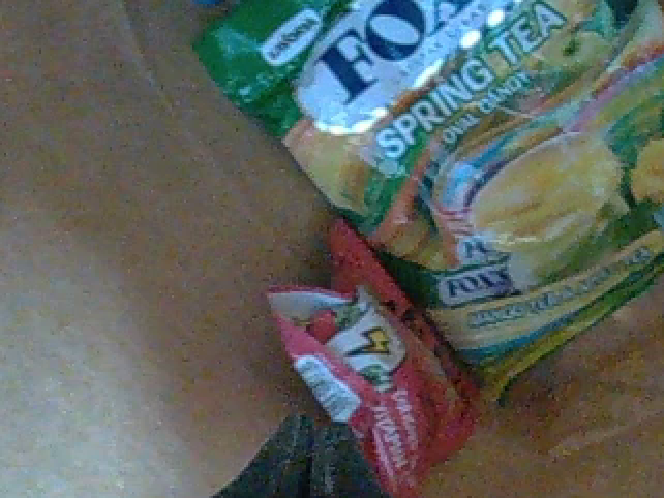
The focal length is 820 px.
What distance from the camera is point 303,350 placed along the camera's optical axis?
9.39 inches

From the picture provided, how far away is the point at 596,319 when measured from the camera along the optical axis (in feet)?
0.941

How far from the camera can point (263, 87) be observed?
277mm

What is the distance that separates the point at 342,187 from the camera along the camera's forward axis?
0.911 ft

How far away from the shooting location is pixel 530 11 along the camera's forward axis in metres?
0.261

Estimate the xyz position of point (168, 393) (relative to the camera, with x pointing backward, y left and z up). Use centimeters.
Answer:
(-22.6, 4.6, -4.1)

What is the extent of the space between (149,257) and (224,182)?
0.045 m

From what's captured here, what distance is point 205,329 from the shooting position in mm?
242

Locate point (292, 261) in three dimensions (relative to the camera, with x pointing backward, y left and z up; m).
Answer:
(-0.279, 0.013, -0.005)

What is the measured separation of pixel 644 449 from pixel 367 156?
0.133 meters

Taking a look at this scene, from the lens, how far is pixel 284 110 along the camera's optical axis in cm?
27.7

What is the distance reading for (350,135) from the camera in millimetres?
272

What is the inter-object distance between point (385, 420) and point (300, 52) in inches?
4.82

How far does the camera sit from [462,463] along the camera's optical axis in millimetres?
284

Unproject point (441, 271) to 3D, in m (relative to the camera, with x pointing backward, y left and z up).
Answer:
(-0.278, -0.037, -0.008)

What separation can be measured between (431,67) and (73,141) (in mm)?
113

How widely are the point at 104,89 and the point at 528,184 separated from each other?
0.449 ft

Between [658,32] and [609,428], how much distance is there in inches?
5.19
